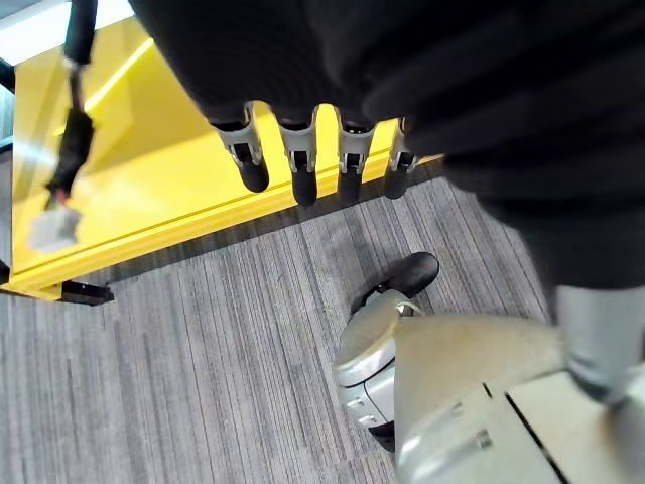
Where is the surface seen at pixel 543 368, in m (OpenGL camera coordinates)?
(0.099, -0.050, -0.146)

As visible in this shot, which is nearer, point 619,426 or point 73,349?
point 619,426

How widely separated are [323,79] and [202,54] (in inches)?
0.97

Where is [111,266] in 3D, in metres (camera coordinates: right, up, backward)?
(-0.487, -0.016, -0.707)

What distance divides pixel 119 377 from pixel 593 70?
820mm

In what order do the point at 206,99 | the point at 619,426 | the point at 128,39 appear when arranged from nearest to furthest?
the point at 206,99 → the point at 619,426 → the point at 128,39

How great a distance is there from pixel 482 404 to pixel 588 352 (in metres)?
0.070

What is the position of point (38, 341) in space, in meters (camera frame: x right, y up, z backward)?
(-0.644, -0.182, -0.697)

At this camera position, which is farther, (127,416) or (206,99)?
(127,416)

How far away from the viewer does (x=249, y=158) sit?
5.50 inches

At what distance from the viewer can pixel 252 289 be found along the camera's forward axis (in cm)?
66.1

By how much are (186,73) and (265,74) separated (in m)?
0.018

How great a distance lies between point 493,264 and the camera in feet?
1.994

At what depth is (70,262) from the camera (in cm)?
49.8

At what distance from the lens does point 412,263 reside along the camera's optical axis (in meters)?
0.603

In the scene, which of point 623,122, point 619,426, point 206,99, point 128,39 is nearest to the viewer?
point 623,122

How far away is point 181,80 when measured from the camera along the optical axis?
0.246 feet

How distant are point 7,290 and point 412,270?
67.4 cm

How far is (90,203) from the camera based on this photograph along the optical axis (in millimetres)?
515

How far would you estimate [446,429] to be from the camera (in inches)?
6.31

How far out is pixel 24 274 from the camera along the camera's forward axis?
48.6 centimetres

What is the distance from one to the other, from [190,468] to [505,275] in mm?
704

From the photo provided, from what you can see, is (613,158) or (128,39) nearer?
(613,158)
